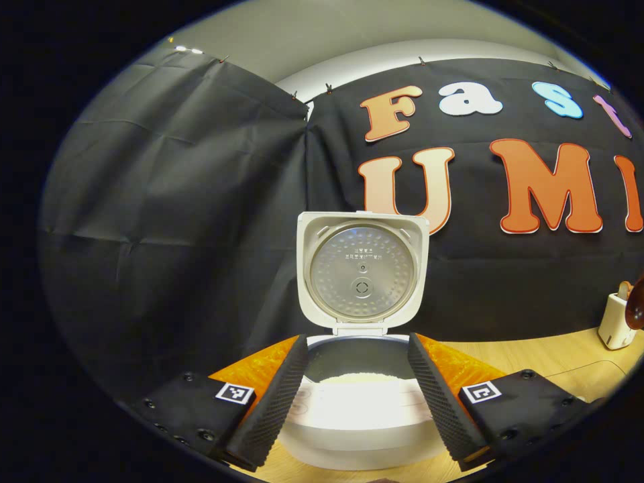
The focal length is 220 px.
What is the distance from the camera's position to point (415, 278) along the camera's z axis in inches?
15.13

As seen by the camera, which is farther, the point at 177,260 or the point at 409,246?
the point at 177,260

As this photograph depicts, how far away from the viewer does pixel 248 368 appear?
0.314ft

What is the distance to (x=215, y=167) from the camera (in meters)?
0.658

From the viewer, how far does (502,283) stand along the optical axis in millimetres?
454

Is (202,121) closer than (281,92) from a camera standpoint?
Yes

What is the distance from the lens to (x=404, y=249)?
0.381 m

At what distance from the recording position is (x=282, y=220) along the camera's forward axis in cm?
86.2

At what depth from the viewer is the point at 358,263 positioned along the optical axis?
39.8 cm

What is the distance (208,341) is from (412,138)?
3.492 ft

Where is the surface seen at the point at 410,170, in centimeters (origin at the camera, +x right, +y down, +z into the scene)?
(29.1, -27.7, 64.1)

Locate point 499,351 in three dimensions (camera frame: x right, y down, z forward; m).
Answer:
(0.526, 0.390, 0.403)

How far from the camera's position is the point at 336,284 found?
408 millimetres

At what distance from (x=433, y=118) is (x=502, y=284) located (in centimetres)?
69.1

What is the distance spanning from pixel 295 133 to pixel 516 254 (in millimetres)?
1144

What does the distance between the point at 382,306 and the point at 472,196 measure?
45.5 cm

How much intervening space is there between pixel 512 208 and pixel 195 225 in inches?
37.59

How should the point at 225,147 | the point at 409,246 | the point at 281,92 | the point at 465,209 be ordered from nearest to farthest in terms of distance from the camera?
the point at 409,246 → the point at 465,209 → the point at 225,147 → the point at 281,92

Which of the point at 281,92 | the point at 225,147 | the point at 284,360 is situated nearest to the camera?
the point at 284,360

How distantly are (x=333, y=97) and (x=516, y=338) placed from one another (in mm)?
1547

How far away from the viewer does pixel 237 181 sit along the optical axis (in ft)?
2.375

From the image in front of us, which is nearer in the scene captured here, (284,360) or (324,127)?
(284,360)

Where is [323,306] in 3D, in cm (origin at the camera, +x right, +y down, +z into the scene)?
(0.1, 14.7, 41.3)
